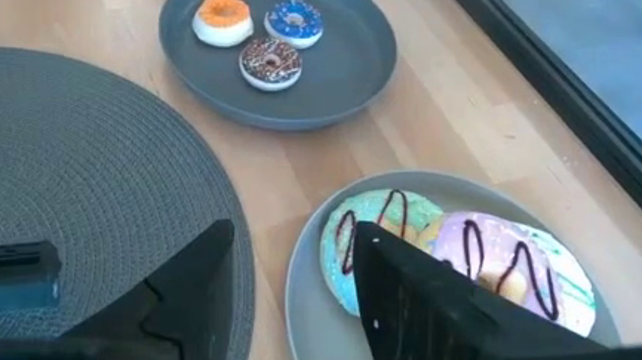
Should the TCP slide left or right to align with the orange donut located at 226,11?
=> left
My fingers vs the grey plate located at 350,60: how far apart, left to right (cm)? No need to be exact.
=> right: 7 centimeters
Would the gripper still be short of the sprinkled donut located at 272,62 after advancing 40 centimeters in the direction it points?
=> no
